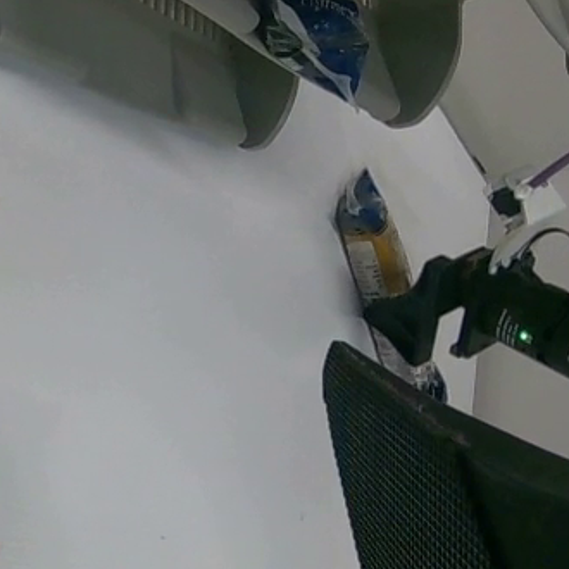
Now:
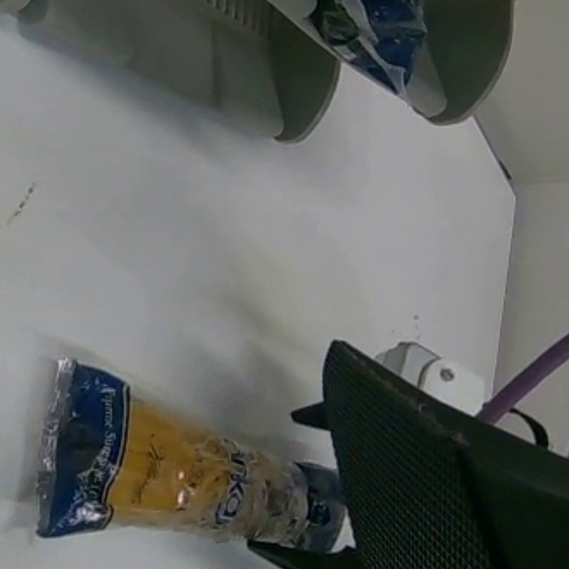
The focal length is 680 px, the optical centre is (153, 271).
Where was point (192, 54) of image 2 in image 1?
[151, 68]
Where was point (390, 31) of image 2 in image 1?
[333, 43]
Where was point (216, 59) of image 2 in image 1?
[175, 71]
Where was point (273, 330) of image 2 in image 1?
[246, 334]
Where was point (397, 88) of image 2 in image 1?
[346, 96]
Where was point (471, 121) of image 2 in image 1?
[438, 116]
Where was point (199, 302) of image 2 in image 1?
[168, 311]
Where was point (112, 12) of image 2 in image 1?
[67, 32]
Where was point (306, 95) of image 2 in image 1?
[267, 103]
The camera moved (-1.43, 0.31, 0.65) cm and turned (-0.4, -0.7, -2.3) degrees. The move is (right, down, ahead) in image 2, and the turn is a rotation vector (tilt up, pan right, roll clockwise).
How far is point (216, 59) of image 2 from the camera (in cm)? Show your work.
Match in image 1: (175, 71)
Lens distortion: small
With the camera's turn undone = (175, 71) rotated by (0.4, 0.7, 2.3) degrees = (191, 67)
Parallax in x = 191 - 216 = -25 px
Pixels from centre = 191 - 153 = 38 px
Depth = (focal length * move right - pixels from centre * move ahead) / parallax = (680 * (-1.43) - 38 * 0.65) / (-25) = (-972.4 - 24.7) / (-25) = -997.1 / (-25) = 39.9 cm
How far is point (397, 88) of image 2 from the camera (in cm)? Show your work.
Match in image 1: (346, 96)
Lens distortion: small
With the camera's turn undone = (346, 96) rotated by (0.4, 0.7, 2.3) degrees = (362, 98)
Parallax in x = 362 - 397 = -35 px
Pixels from centre = 362 - 153 = 209 px
Depth = (focal length * move right - pixels from centre * move ahead) / parallax = (680 * (-1.43) - 209 * 0.65) / (-35) = (-972.4 - 135.85) / (-35) = -1108.25 / (-35) = 31.7 cm
